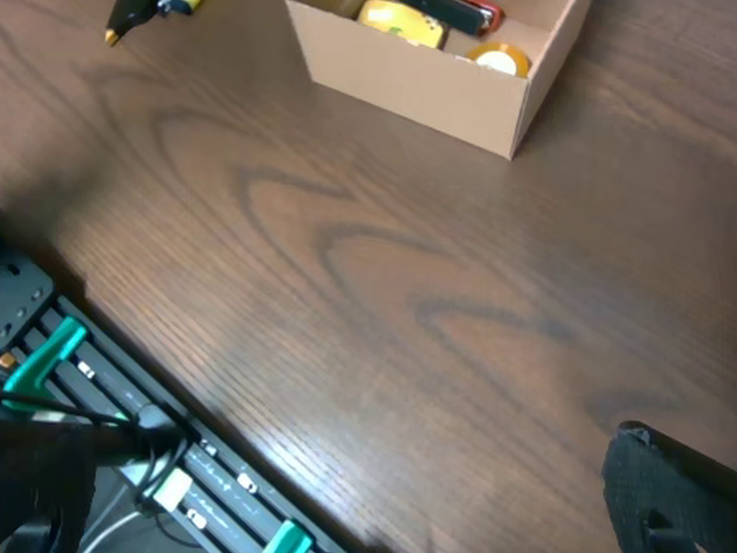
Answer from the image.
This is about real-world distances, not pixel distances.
A straight line from the spot at pixel 594,233 to the spot at pixel 281,35 would be 33.1 centimeters long.
A straight line from the spot at pixel 38,408 to the spot at pixel 708,411 would be 45.9 centimeters long.
A straight line from the spot at pixel 244,126 to the spot at pixel 271,481 would be 29.9 centimeters long.
